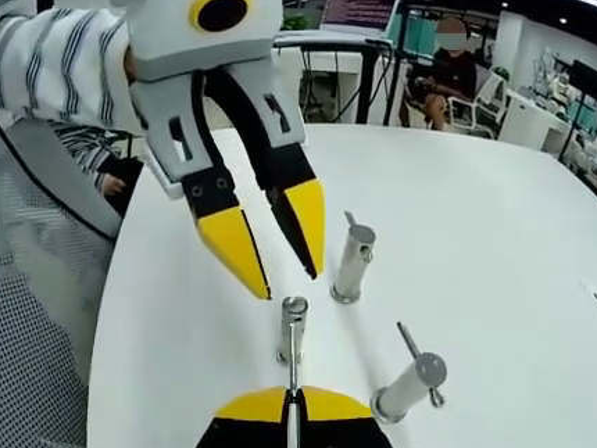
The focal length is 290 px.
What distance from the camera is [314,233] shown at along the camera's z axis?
147 millimetres

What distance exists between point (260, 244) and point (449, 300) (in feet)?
0.599

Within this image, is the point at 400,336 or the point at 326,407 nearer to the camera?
the point at 326,407

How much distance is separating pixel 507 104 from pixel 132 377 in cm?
372.3

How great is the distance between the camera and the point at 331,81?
2.125 m

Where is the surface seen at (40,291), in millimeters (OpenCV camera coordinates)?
(-218, 50, 174)

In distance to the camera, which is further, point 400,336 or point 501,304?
point 501,304

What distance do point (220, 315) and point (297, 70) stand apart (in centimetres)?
179.9

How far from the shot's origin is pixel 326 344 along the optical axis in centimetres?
19.7

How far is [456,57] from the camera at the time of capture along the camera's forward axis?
1742mm

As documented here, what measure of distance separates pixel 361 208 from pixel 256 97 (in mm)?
212

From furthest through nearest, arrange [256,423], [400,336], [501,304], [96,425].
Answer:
[501,304] > [400,336] > [96,425] > [256,423]

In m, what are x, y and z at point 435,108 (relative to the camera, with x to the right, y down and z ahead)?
(0.993, -0.858, 1.870)

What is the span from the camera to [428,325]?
0.213 meters

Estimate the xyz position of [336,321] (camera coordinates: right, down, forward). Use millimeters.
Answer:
(30, 73, 213)

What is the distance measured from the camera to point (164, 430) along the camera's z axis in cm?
13.5

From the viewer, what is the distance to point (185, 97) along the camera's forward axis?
5.29 inches

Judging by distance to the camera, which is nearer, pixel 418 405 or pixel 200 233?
pixel 200 233

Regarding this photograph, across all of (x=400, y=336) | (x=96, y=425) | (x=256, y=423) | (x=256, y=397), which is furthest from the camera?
(x=400, y=336)

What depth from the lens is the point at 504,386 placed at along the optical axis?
6.56 inches

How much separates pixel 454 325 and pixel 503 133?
11.421ft

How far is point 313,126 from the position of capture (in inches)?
20.72

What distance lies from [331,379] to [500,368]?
14.8 centimetres
